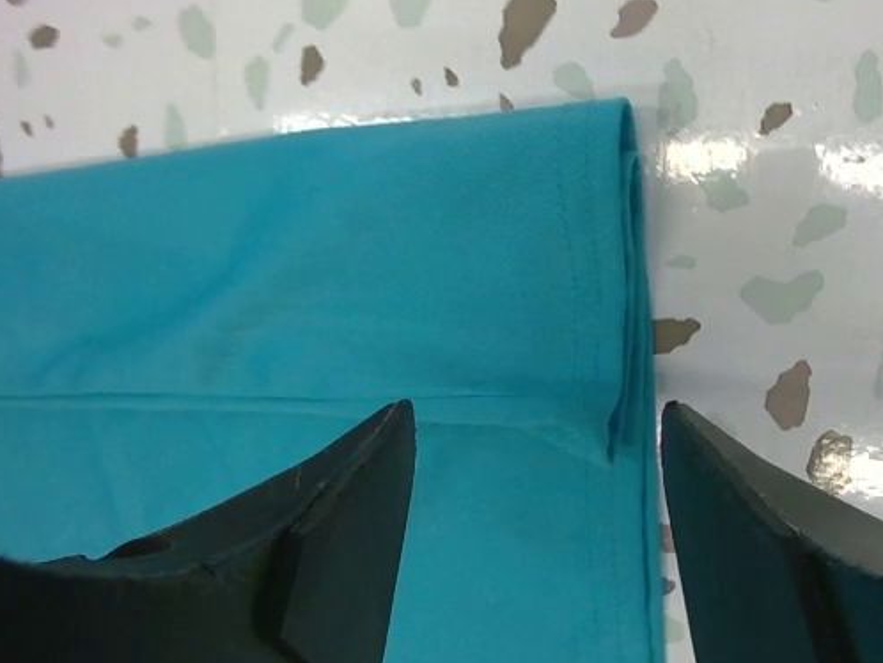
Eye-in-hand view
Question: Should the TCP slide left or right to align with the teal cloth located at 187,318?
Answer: left

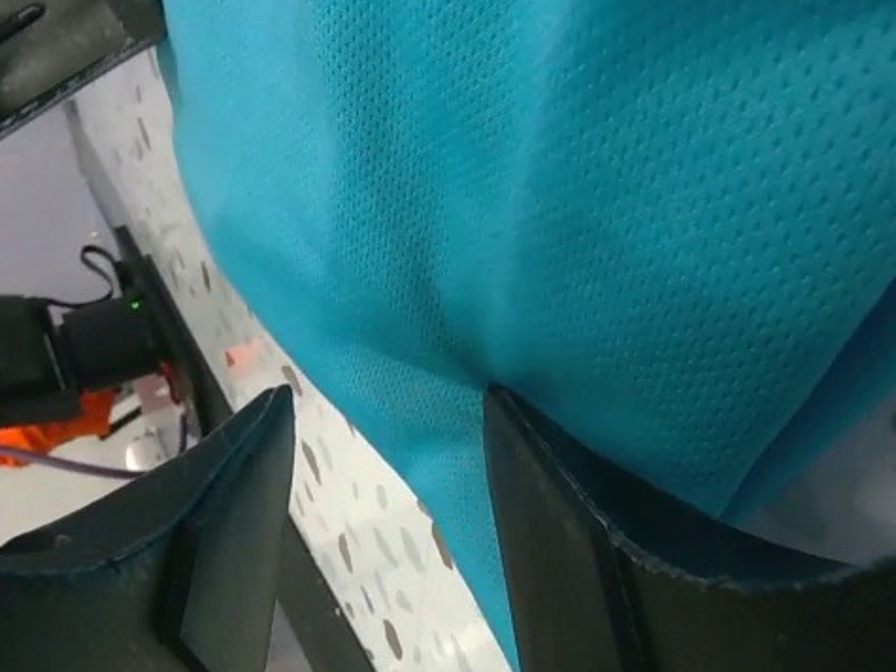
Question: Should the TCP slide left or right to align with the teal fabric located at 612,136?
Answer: right

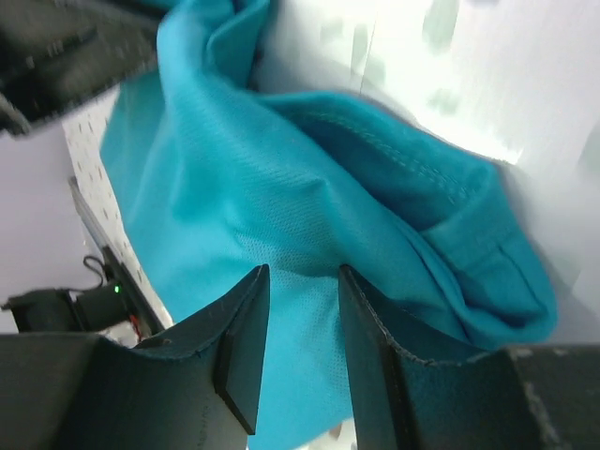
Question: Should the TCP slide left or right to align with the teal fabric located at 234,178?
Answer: left

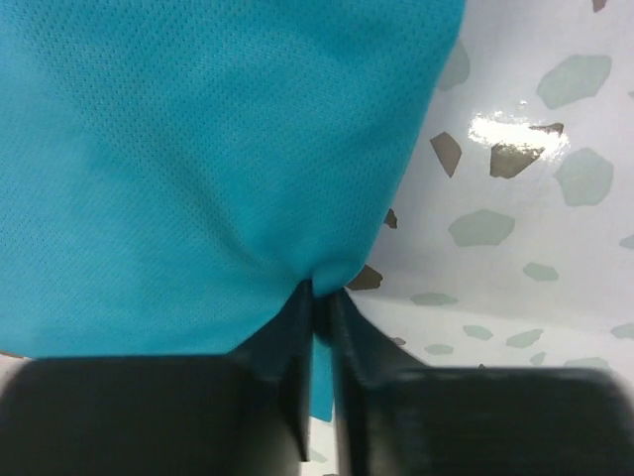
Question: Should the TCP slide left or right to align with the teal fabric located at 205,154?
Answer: left

